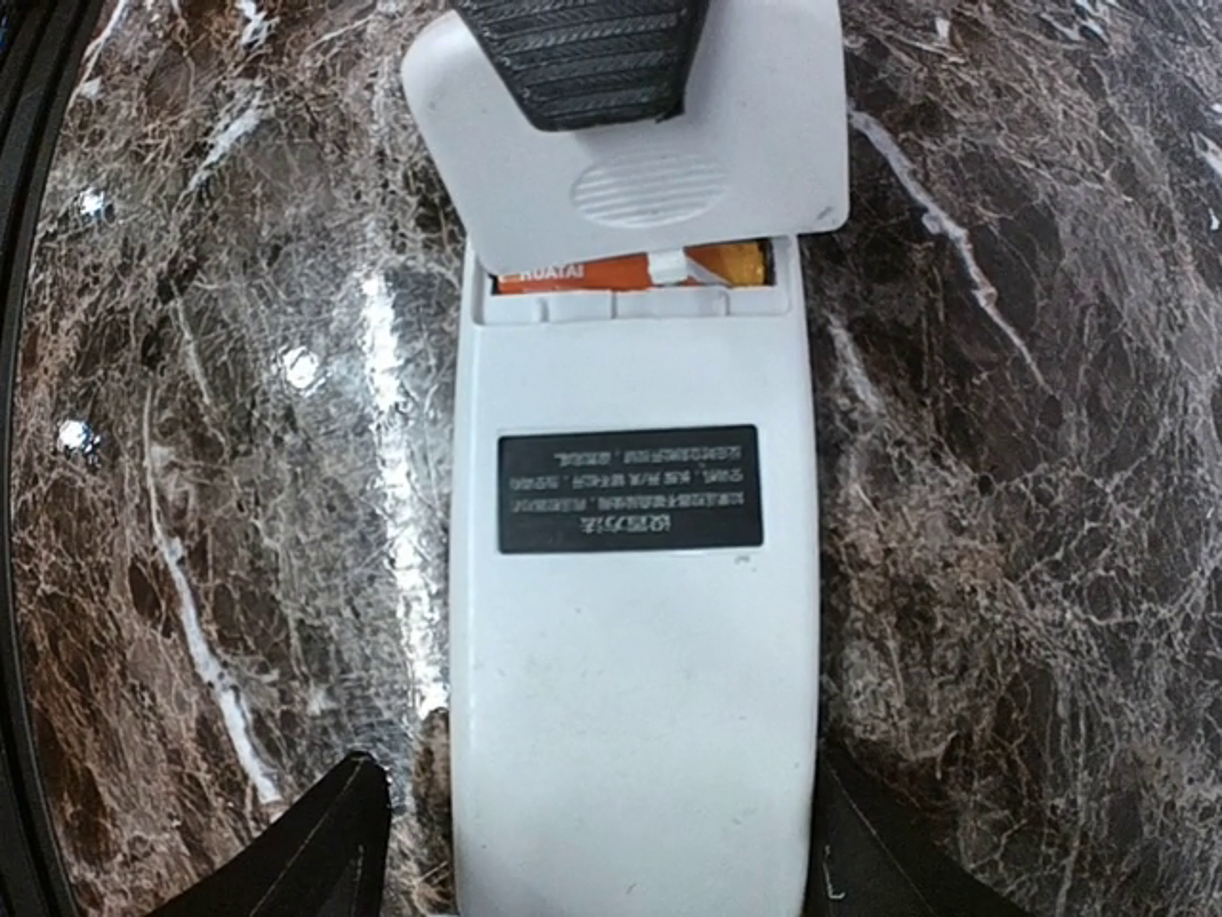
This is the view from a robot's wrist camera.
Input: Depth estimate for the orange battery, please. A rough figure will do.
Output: Maybe 94 mm.
